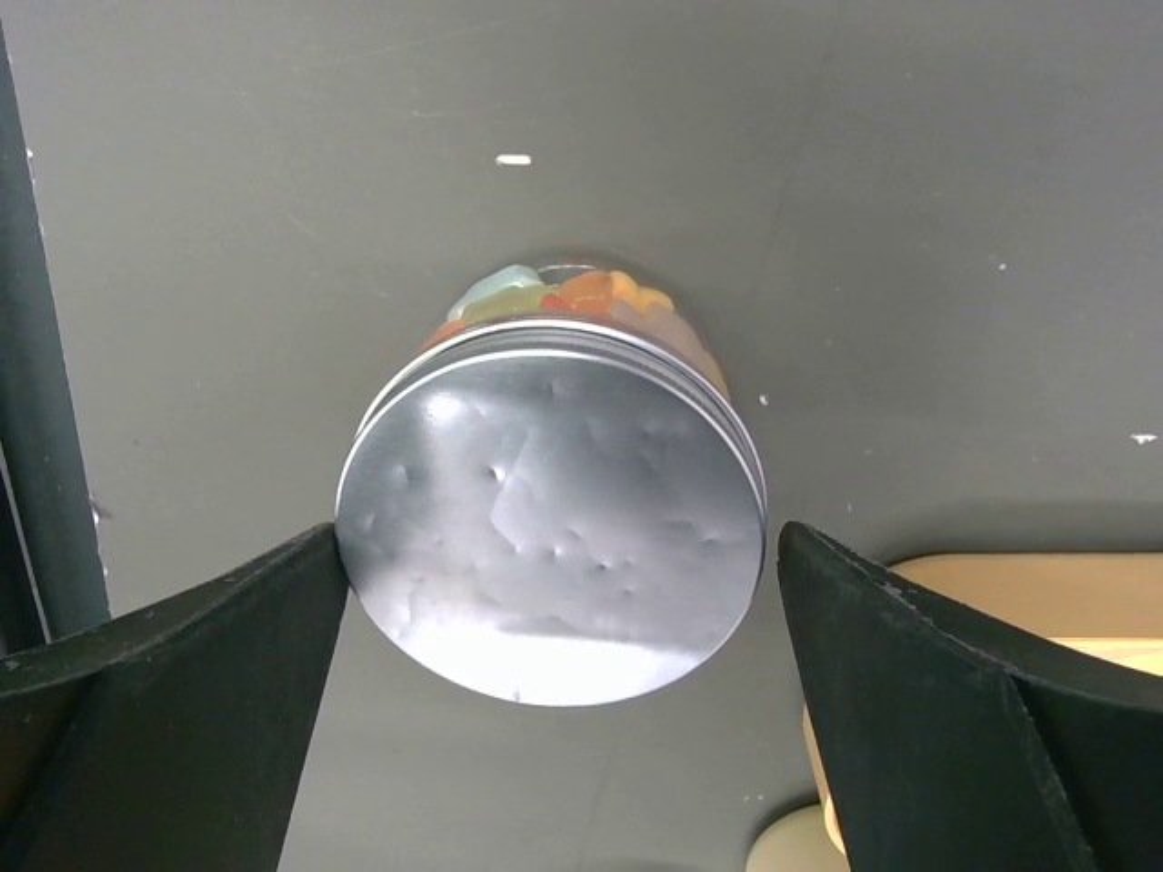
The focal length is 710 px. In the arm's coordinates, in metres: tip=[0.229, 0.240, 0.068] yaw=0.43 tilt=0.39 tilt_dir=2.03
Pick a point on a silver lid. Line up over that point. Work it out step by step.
Silver lid: pixel (555, 527)
Spot straight below the gripper: (563, 538)
Gap right in the picture ≈ -0.001 m
Gap up in the picture ≈ 0.012 m
Picture right, in the arm's axes = (cos(yaw), sin(yaw)) = (cos(0.43), sin(0.43)) = (0.909, 0.417)
Picture up, in the arm's axes = (-sin(yaw), cos(yaw)) = (-0.417, 0.909)
Move = gap right × picture right + gap up × picture up = -0.001 × (0.909, 0.417) + 0.012 × (-0.417, 0.909) = (-0.006, 0.010) m
New position = tip + move = (0.229, 0.240) + (-0.006, 0.010) = (0.223, 0.250) m
Distance to move = √((-0.006)² + 0.010²) = 0.012 m
Lined up before the move (within 0.02 m)? 0.012 < 0.02, so yes
